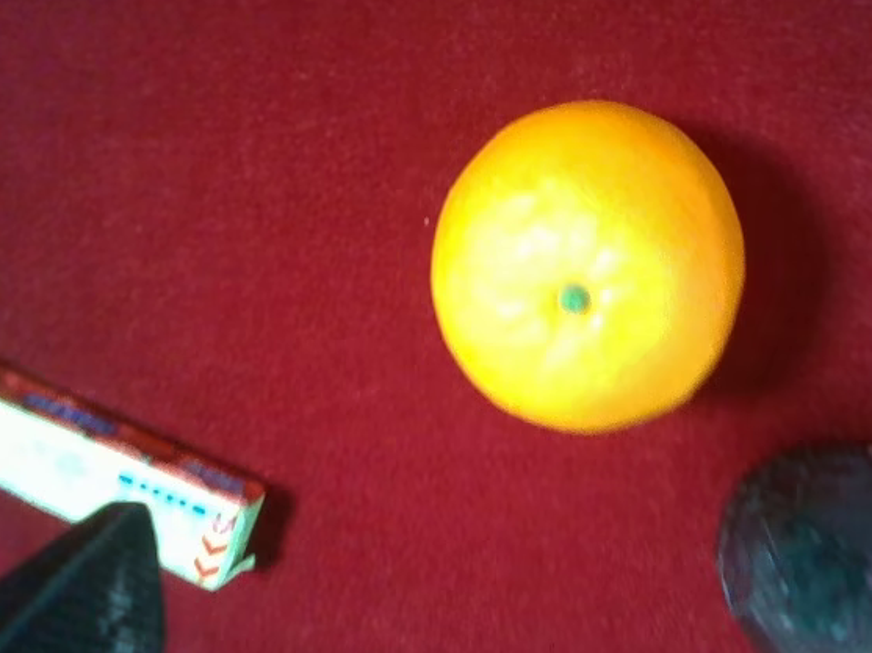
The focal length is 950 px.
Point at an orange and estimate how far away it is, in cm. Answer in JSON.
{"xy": [587, 260], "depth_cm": 20.0}
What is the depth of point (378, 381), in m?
0.29
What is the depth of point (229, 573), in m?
0.29
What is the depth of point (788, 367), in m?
0.27
